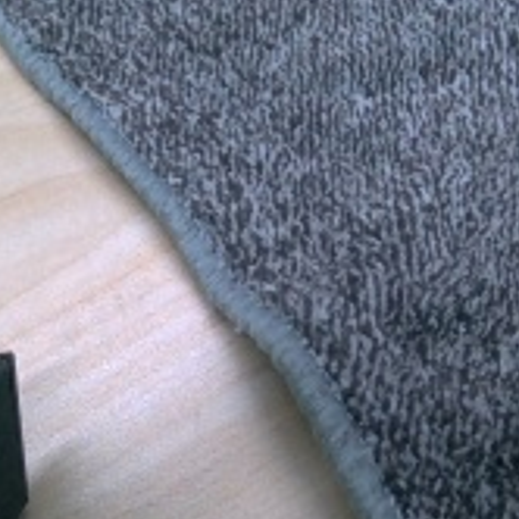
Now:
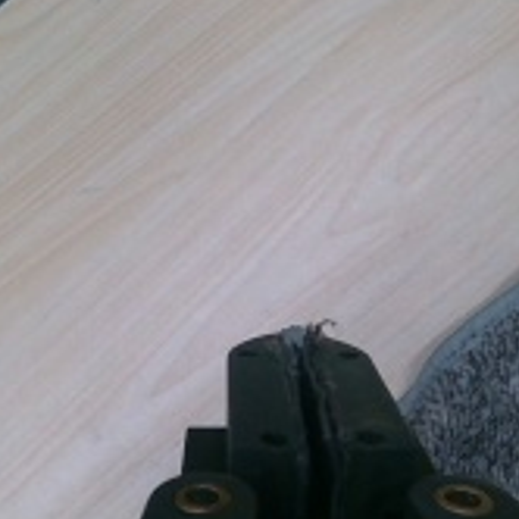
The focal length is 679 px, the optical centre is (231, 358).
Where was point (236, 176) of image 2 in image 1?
out of view
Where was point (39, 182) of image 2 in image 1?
out of view
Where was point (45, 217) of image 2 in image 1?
out of view
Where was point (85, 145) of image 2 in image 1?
out of view
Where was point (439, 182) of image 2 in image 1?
out of view
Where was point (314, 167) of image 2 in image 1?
out of view
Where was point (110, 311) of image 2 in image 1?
out of view
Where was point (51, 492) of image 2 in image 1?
out of view
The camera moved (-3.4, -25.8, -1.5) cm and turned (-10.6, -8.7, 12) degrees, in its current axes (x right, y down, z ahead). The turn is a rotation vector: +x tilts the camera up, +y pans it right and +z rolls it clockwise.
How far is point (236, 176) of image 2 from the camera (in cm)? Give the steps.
Same point in image 1: out of view, so can't triangulate
Depth by eye ~ 22.3 cm
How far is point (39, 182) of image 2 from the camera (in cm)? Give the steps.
Same point in image 1: out of view, so can't triangulate
Depth by eye ~ 24.1 cm
